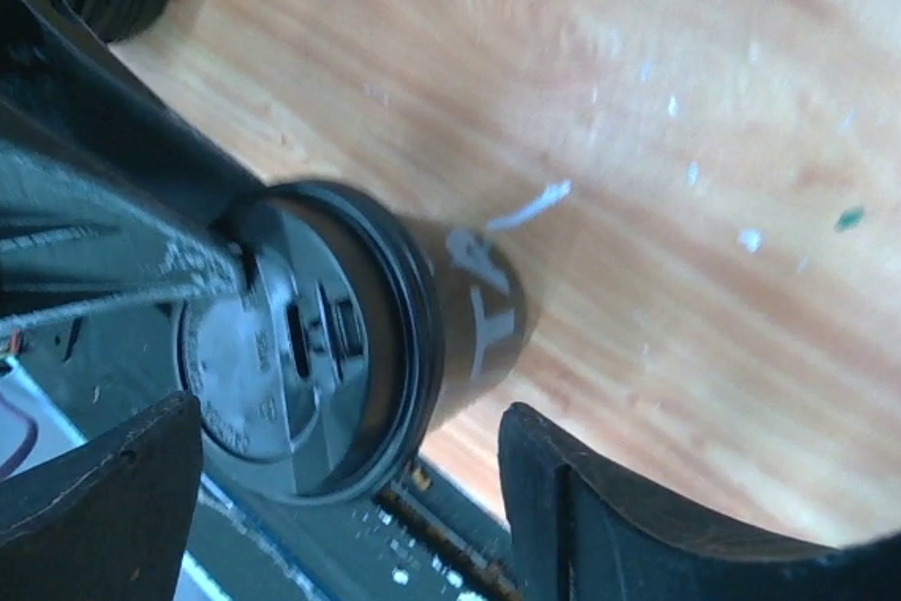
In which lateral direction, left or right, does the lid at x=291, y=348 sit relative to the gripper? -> Left.
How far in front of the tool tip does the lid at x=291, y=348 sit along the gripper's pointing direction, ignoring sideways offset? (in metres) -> 0.024 m.
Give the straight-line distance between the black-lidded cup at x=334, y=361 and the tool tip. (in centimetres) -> 1.8 cm.
